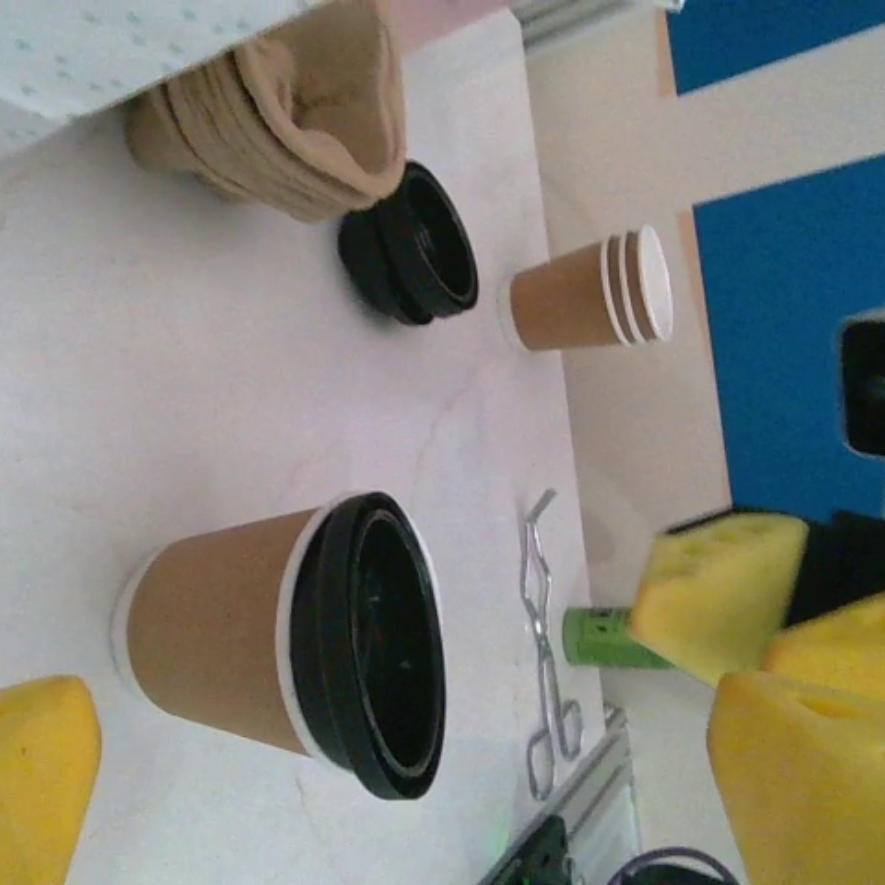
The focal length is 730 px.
Exercise: find the lateral displacement from the fingertips to the cup @ <284, 631>. -> left by 3.1 cm
Please tell me the depth of the black lid @ <342, 600> as seen from the camera. -> 19.0 cm
Does the TCP fall short of the cup @ <284, 631> after 10 cm along its heading? (Y/N) -> N
Should the hand be moved left or right to match up with the black lid @ <342, 600>? -> left
